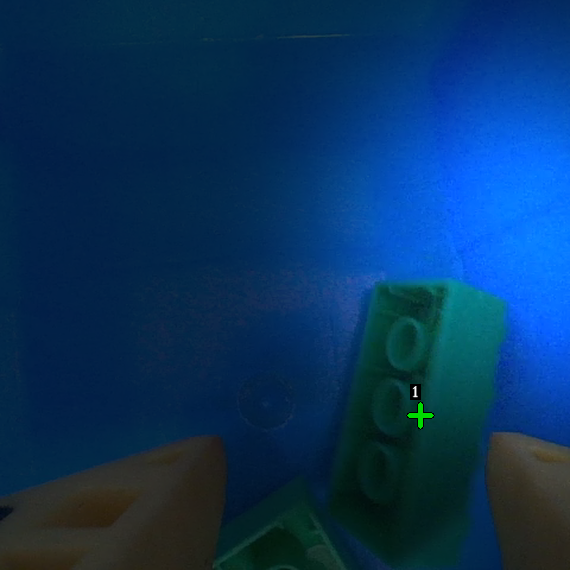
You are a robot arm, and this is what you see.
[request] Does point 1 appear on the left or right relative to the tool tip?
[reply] Right
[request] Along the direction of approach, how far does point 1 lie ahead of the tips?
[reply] Around 1.2 cm
